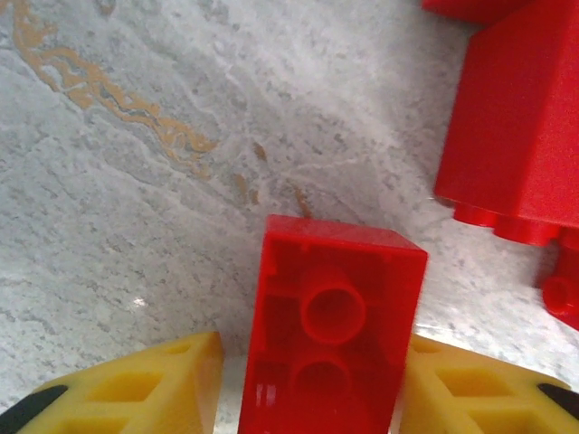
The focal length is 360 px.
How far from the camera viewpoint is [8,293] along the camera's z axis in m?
0.087

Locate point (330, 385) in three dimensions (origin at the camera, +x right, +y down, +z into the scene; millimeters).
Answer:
(7, 33, 69)

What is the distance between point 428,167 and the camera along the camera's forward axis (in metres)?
0.088

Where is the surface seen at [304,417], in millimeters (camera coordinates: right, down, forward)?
(2, 39, 69)

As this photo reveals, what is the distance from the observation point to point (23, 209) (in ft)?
0.274

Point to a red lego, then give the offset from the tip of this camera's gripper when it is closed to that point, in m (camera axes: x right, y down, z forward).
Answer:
(330, 307), offset (0.006, -0.018, -0.025)

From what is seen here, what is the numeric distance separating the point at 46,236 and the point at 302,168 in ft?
0.211

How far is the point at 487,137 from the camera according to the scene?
2.76 inches

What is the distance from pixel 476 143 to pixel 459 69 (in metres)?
0.023

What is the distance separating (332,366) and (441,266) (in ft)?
0.143

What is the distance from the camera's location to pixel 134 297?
0.089m

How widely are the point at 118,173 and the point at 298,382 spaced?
0.203 feet

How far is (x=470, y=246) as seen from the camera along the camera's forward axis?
0.304 ft

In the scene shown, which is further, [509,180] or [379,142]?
[379,142]

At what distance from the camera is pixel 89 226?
8.5 centimetres

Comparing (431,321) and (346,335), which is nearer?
(346,335)

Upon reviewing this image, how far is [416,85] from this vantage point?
84 mm

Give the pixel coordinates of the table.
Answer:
(136, 181)
